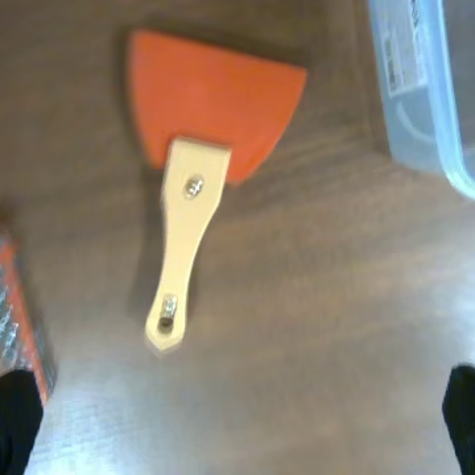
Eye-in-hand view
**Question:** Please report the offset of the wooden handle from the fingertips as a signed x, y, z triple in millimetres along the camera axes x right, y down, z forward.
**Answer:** (-25, -79, 151)

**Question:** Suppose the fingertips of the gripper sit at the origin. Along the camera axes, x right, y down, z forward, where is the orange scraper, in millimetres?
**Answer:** (-17, -115, 146)

